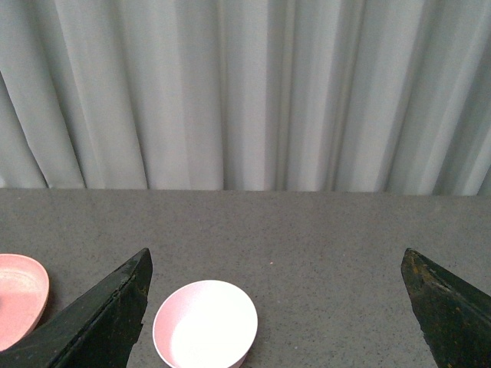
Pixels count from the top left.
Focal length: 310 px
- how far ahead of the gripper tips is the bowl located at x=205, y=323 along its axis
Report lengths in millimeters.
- That'd be 189 millimeters.
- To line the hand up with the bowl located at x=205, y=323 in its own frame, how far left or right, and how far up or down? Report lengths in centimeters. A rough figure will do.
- You'd move 6 centimeters to the left and 30 centimeters down.
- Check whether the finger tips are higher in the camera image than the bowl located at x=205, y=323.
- Yes.
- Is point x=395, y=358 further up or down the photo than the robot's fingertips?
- In the photo, point x=395, y=358 appears further down.
